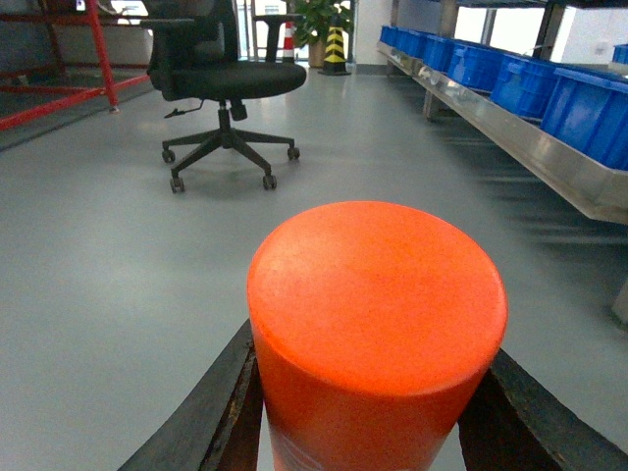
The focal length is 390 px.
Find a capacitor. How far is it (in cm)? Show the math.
Pixel: (378, 295)
Edge pixels: (252, 336), (503, 336)
Apparent size = 503 - 252 = 251 px
Actual size ≈ 4.0 cm
Depth = focal length × actual size / apparent size = 390 × 4.0 / 251 = 6.2 cm
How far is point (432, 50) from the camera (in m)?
2.075
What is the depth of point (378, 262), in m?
0.067
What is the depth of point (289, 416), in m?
0.071
